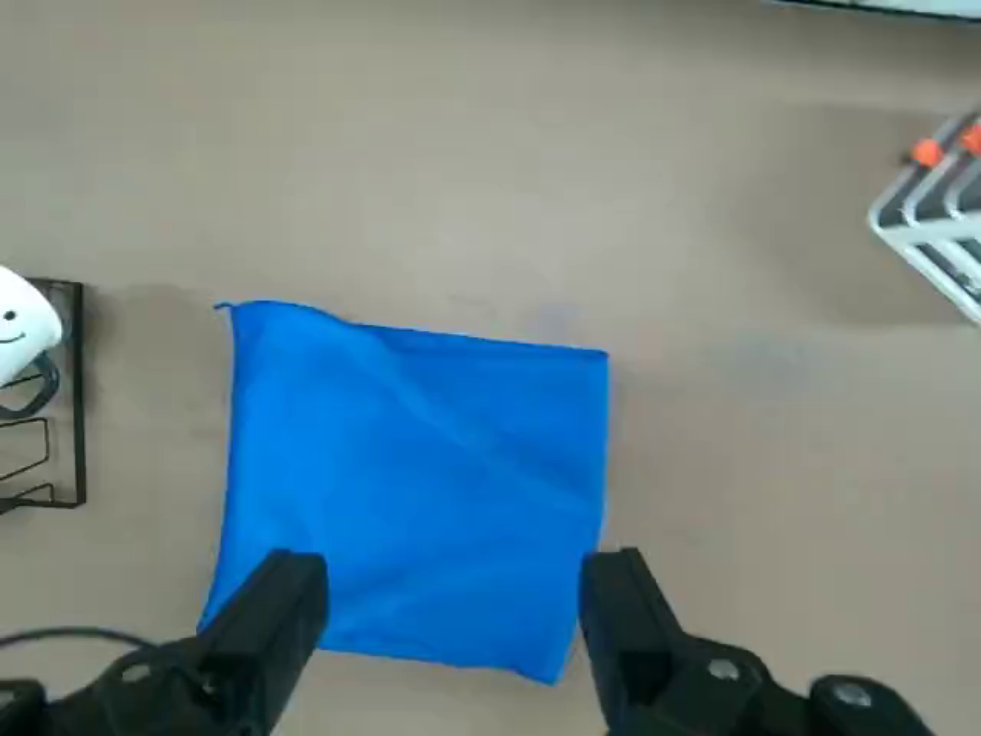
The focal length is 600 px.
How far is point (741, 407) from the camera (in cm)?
58.9
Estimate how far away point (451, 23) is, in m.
0.542
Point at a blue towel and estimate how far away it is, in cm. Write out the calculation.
Position in the image: (434, 460)
Opposite edges: (228, 464), (600, 521)
Apparent size = √((600 − 228)² + (521 − 464)²) = 376 px
Real size ≈ 37.9 cm
Depth = focal length × real size / apparent size = 600 × 37.9 / 376 = 60.5 cm
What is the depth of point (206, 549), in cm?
61.4
